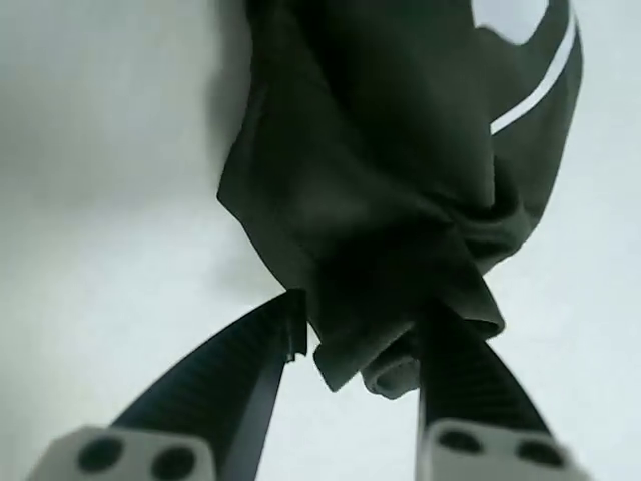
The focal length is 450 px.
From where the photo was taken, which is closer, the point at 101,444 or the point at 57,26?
the point at 101,444

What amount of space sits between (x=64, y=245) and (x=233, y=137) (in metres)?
0.069

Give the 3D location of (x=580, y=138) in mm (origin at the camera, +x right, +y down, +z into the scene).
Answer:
(115, -41, 198)

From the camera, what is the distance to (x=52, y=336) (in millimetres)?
164

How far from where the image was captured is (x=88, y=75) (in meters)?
0.148

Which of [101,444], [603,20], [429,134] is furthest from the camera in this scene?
[603,20]

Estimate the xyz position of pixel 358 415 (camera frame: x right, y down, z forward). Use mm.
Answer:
(19, 81, 203)

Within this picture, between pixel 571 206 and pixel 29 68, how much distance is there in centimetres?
21.8

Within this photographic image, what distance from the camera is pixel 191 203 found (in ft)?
0.542

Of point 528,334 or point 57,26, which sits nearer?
point 57,26

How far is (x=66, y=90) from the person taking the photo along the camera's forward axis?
0.484 ft

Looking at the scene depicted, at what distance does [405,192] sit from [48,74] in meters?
0.119

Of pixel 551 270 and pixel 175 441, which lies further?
pixel 551 270

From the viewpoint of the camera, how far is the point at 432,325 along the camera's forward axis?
116mm

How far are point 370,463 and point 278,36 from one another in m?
0.184

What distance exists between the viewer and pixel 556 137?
169 millimetres

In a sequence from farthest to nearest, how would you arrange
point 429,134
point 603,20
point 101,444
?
point 603,20 → point 429,134 → point 101,444

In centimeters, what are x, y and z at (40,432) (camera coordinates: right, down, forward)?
(-10.3, 7.5, 17.1)

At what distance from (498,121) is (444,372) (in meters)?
0.100

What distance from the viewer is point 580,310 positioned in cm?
22.0

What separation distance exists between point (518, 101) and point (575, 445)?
19.1 centimetres

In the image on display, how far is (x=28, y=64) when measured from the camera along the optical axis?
0.143 meters

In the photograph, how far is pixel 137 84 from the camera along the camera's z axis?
15.3 cm
